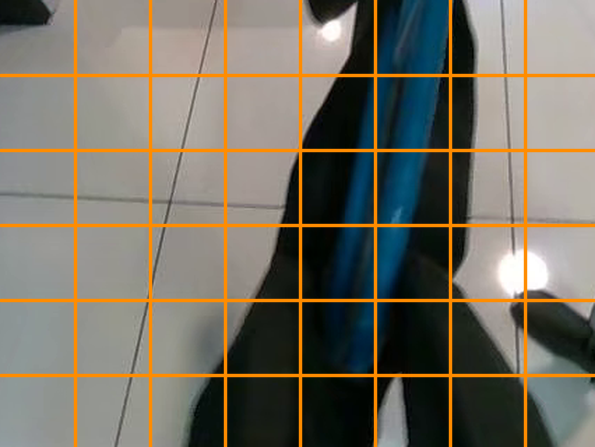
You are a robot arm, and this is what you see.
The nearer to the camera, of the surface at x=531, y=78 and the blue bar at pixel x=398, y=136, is the blue bar at pixel x=398, y=136.
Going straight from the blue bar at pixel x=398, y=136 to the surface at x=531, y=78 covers 0.959 m.
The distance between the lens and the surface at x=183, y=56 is 1.046 m.
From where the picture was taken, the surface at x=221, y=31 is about 1.066 m away.
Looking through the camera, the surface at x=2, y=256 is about 0.896 m away.
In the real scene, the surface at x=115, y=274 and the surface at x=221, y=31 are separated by 0.504 m, point to point.
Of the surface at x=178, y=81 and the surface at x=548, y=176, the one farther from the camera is the surface at x=178, y=81.
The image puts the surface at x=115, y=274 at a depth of 0.864 m.
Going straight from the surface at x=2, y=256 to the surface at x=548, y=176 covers 0.857 m.
